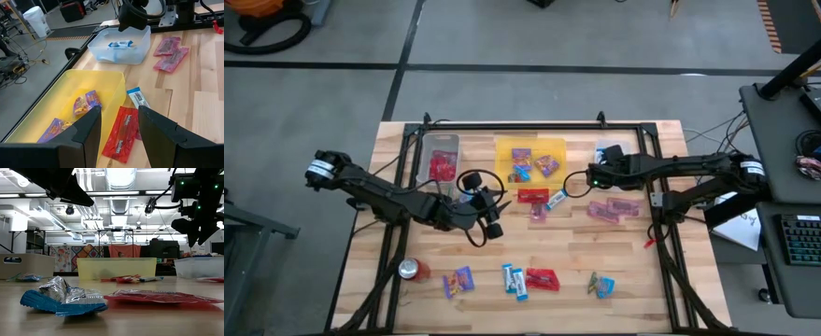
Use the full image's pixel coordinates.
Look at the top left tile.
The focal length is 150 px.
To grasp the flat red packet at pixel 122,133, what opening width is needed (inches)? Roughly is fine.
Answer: 2 in.
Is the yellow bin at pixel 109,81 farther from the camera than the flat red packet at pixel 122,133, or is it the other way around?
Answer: The yellow bin.
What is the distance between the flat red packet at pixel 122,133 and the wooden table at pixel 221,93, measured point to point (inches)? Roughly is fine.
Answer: 9 in.
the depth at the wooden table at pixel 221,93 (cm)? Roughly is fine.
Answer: 30 cm.
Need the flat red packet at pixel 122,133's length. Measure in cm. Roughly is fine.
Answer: 11 cm.
